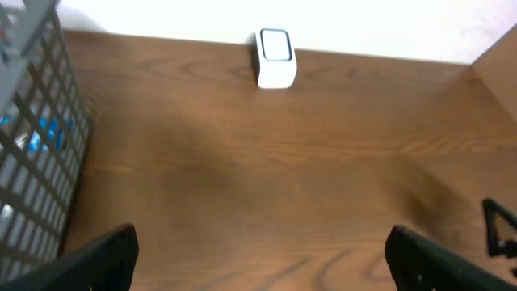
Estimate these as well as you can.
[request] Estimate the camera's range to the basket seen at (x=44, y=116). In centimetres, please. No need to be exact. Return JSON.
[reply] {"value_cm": 28}
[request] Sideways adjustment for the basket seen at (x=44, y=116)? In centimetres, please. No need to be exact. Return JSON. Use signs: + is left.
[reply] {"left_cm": 24}
